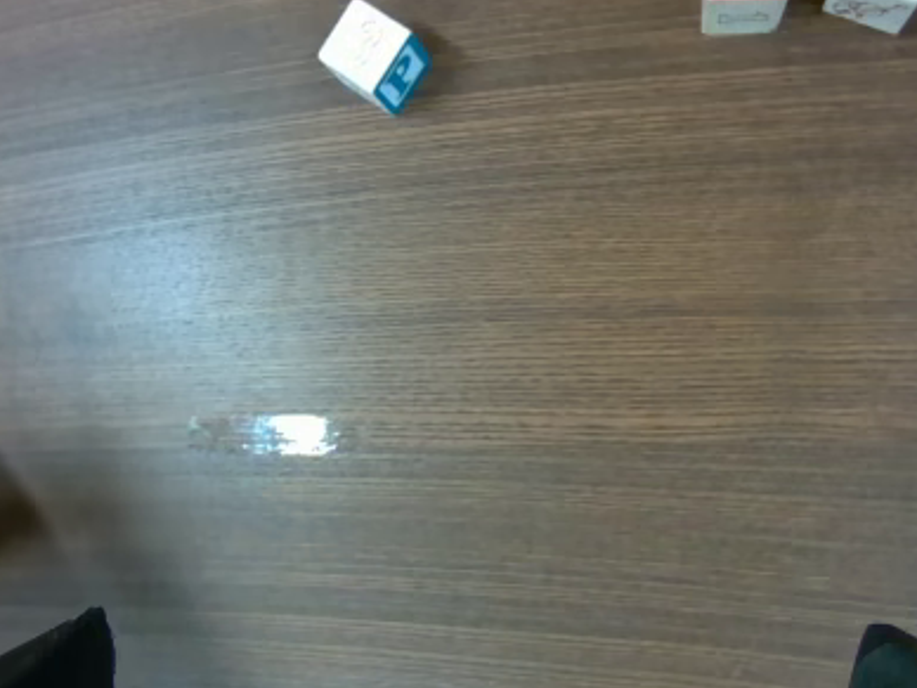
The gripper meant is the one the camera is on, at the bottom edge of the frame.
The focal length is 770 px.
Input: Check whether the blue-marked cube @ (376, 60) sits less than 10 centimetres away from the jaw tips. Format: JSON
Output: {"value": false}
